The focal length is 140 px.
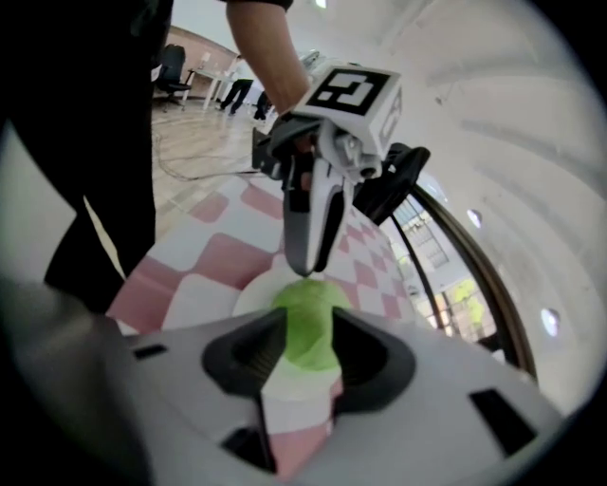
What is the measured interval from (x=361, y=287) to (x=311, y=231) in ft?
0.73

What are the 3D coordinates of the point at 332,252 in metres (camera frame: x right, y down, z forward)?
(0.028, 0.016, 0.158)

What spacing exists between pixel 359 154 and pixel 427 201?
69.9cm

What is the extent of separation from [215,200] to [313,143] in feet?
0.55

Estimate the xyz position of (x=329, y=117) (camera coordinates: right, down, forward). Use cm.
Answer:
(1.5, -8.4, 8.0)

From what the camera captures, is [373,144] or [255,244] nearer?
[373,144]

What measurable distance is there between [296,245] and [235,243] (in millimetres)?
97

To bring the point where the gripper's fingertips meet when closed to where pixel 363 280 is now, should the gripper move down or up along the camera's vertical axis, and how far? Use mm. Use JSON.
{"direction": "down", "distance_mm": 37}

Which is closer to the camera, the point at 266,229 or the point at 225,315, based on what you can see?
the point at 225,315

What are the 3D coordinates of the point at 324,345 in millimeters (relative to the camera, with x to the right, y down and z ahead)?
(16, 99, 113)

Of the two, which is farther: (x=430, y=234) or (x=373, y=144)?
(x=430, y=234)

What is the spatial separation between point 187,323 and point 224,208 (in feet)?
0.50

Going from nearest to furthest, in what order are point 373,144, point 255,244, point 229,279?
1. point 373,144
2. point 229,279
3. point 255,244

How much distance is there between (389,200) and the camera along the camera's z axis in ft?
1.85

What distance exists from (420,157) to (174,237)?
31.34 inches

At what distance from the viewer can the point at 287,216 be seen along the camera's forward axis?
0.11 m

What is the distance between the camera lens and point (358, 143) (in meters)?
0.11

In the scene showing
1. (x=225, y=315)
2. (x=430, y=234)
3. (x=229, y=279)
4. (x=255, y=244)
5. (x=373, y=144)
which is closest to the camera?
(x=373, y=144)

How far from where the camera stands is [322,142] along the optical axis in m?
0.09

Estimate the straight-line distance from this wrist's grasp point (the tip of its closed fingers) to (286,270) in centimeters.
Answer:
8.3

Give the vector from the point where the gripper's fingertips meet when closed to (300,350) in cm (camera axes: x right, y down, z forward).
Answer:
(0.0, 5.2, 0.8)

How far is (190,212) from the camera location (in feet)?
0.49

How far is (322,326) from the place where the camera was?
0.384ft

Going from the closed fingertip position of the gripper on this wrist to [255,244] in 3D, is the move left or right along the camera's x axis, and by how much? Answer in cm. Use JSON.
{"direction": "left", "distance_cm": 6.4}

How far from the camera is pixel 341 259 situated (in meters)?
0.29

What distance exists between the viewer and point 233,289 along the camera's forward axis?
13.7 cm

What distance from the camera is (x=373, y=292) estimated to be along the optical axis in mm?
284
